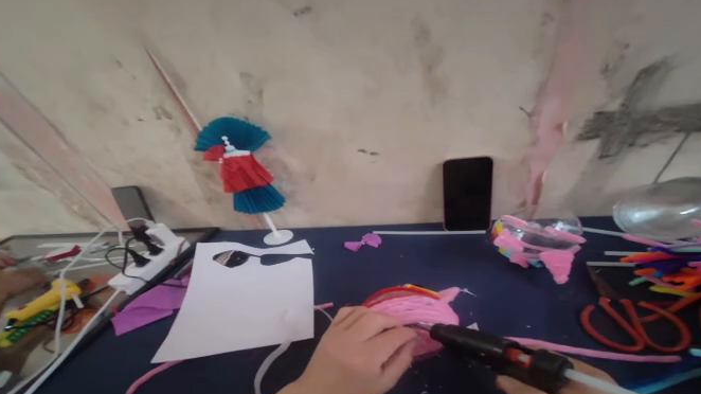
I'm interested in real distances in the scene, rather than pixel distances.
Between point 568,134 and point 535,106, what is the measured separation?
0.07 meters

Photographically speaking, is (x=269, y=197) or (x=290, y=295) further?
(x=269, y=197)

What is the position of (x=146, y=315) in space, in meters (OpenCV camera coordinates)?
(-0.333, 0.251, 0.489)

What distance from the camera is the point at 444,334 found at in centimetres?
24.3

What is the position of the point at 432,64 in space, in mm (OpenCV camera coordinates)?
(103, -212, 483)

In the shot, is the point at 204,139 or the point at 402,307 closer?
the point at 402,307

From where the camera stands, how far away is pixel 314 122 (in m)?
0.57

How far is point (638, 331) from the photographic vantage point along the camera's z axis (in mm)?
314

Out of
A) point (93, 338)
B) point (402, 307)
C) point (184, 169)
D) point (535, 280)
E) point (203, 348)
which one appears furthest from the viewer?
point (184, 169)

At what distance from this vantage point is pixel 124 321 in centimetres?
48.4

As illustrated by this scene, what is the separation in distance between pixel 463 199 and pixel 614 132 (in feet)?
1.55

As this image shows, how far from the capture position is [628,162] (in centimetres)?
49.8

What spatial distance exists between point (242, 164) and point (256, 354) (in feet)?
1.25

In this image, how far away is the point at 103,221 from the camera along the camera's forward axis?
0.85 metres

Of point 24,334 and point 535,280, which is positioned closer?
point 535,280

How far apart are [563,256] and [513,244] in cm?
6.4

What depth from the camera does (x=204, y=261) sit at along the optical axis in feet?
1.87

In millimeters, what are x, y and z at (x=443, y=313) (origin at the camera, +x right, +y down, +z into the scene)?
(91, 148, 299)

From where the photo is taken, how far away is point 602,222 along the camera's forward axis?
1.870 ft

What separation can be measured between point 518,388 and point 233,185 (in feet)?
1.75

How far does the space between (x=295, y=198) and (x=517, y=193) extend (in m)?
0.40

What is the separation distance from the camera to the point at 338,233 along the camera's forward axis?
2.129 feet

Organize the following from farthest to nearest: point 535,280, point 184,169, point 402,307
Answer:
point 184,169, point 535,280, point 402,307
